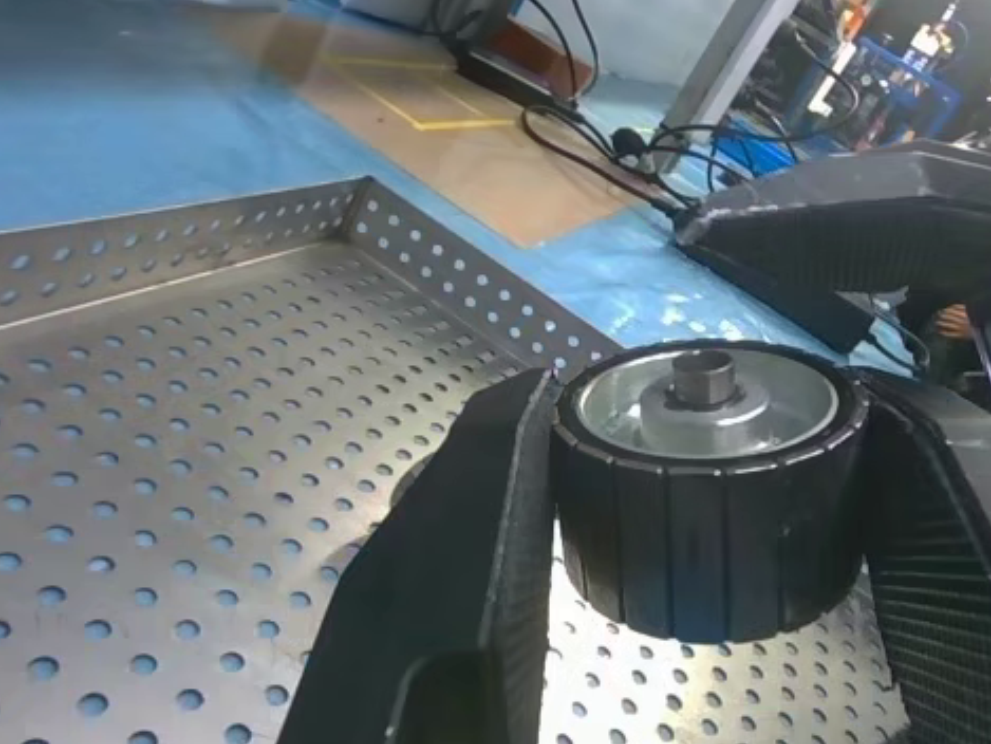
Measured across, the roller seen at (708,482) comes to 3 cm.
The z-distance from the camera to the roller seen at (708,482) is 9 cm.
